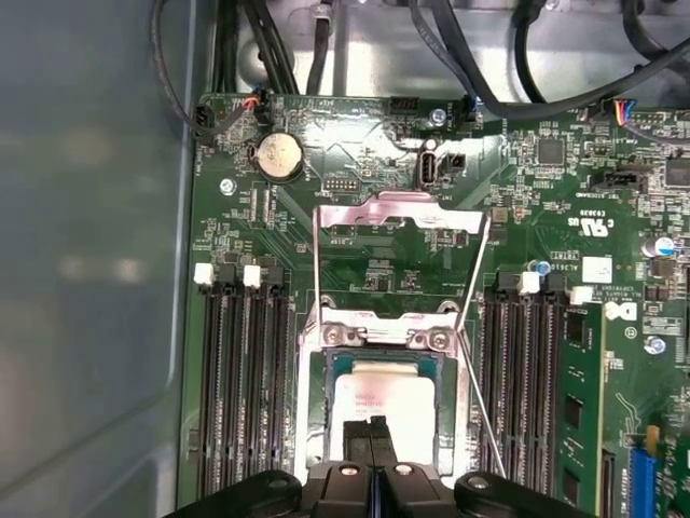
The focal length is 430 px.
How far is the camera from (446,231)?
19.3 centimetres

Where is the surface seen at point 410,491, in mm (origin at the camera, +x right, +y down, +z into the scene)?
(16, 53, 98)

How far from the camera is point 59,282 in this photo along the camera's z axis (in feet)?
0.371

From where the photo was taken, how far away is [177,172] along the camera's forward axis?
185mm

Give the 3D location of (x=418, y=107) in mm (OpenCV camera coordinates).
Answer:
(35, -71, 195)

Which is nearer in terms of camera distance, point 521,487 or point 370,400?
point 521,487

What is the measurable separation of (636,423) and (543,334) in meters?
0.059

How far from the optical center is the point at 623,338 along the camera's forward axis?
0.190 m

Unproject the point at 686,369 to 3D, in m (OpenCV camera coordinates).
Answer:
(0.153, 0.047, 0.189)

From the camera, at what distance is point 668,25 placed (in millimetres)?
209

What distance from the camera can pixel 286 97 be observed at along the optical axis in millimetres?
197

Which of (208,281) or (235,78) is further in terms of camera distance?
(235,78)

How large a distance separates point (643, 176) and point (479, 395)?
123 millimetres

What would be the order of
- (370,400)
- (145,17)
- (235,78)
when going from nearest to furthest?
(145,17) → (370,400) → (235,78)

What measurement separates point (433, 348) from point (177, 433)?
0.121 m

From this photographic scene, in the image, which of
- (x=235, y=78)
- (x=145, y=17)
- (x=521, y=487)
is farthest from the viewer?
(x=235, y=78)

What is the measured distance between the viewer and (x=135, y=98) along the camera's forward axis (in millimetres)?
148

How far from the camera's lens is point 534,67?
0.682ft

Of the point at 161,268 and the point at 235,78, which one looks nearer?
the point at 161,268

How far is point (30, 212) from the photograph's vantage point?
10.2 centimetres

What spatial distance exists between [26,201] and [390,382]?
142mm

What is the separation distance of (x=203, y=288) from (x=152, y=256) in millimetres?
25

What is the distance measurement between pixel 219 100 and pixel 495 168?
130mm
